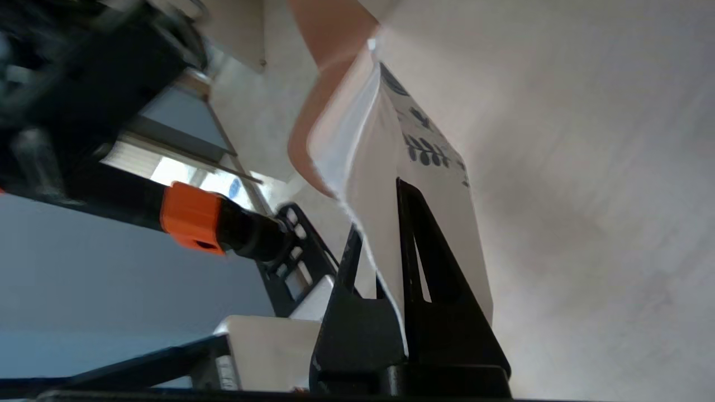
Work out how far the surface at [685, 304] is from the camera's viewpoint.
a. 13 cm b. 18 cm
b
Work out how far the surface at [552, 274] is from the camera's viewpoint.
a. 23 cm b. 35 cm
a
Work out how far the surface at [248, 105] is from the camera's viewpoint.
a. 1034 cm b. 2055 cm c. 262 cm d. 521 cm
c
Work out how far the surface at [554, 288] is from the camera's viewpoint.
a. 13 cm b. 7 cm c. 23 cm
c
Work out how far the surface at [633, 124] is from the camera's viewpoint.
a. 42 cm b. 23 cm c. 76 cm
b
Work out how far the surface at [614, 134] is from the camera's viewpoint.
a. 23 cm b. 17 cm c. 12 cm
a
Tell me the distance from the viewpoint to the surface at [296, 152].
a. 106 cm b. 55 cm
a
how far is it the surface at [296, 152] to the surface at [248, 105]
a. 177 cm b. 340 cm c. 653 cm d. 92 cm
a
